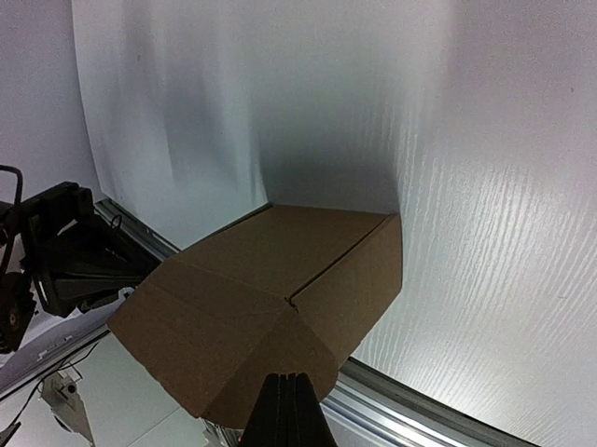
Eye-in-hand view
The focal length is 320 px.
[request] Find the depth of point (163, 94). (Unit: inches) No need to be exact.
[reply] 12 in
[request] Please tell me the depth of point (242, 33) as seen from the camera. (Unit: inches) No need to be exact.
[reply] 8 in
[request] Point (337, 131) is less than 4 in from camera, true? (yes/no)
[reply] no
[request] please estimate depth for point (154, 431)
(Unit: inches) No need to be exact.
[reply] 57 in
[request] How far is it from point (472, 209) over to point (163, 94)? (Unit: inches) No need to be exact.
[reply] 12 in
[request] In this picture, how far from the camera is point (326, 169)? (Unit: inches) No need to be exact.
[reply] 8 in
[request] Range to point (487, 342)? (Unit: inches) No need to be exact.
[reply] 7 in
